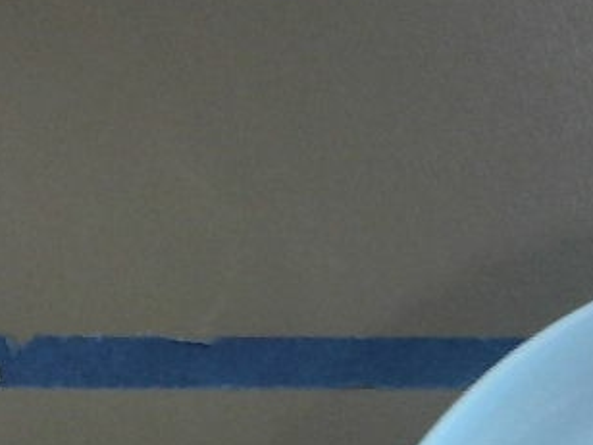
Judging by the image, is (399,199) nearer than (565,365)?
No

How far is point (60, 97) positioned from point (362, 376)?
79mm

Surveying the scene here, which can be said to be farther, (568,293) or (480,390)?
(568,293)

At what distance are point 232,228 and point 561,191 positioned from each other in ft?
0.21

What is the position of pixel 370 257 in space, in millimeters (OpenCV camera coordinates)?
(14, 7, 172)

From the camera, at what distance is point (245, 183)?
17.4 cm

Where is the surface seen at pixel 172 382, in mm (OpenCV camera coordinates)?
(-23, 29, 161)

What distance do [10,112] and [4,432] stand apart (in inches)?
2.42

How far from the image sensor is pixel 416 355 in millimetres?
167

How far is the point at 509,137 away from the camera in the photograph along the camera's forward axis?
18.2cm

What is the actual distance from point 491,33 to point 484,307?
5.7 cm

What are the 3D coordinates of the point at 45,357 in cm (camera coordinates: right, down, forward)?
(-4.6, 2.4, 16.1)

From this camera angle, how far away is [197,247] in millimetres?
169

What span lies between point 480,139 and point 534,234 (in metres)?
0.02

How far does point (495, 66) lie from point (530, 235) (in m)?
0.04

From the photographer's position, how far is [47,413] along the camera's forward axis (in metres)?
0.16

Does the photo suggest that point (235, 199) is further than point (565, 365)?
Yes

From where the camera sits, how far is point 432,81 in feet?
0.60

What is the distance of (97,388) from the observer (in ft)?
0.52

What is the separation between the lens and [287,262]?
0.17 m

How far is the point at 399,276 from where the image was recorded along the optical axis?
17.1cm
